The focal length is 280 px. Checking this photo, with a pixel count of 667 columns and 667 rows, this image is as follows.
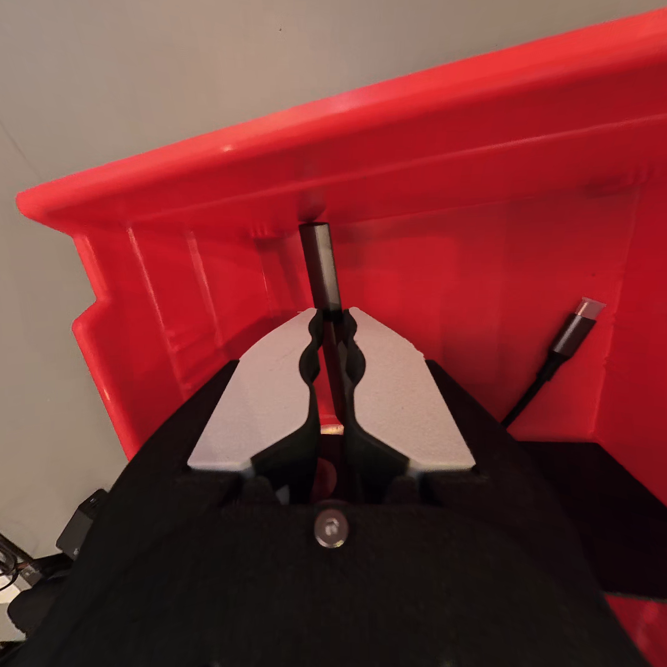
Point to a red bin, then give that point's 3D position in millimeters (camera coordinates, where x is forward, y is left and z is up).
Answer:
[361, 119], at (56, -5, 43)

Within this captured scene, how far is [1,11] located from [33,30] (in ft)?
0.071

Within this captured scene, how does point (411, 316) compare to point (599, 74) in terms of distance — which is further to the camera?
point (411, 316)

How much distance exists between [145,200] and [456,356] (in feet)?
0.525

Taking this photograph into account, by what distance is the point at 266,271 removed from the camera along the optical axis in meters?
0.170

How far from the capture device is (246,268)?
0.518 ft

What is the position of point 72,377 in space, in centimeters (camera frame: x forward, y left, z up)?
(25.8, 24.1, -4.0)

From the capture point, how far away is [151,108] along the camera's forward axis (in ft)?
0.521

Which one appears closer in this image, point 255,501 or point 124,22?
point 255,501

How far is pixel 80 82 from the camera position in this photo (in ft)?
0.534

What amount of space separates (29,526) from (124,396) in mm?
503

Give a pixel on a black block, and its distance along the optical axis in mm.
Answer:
(77, 527), 302 mm

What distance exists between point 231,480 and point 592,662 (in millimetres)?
62

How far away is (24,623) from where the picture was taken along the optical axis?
397mm

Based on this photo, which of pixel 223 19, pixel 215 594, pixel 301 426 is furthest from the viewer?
pixel 223 19

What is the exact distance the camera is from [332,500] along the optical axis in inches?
5.61

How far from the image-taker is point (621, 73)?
0.155 ft

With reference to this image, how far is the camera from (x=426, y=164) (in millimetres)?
79

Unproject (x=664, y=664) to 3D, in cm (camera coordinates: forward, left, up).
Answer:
(12.1, -14.3, -14.3)
